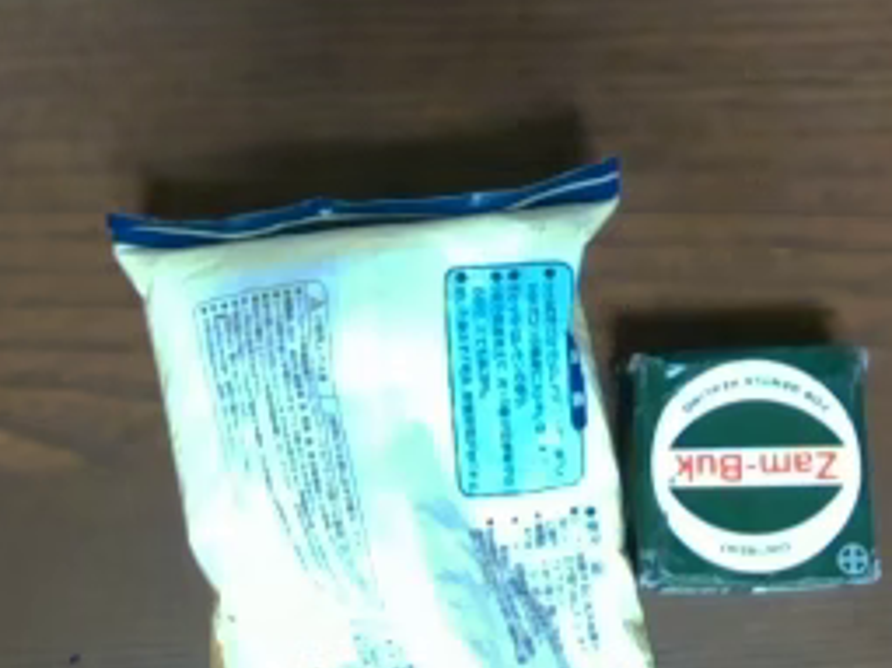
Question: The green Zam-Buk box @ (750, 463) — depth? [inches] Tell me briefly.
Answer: The z-distance from the camera to the green Zam-Buk box @ (750, 463) is 11.7 inches.

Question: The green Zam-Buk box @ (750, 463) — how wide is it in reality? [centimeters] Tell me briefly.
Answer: To fit around the green Zam-Buk box @ (750, 463), the fingers should spread 6.2 centimeters.

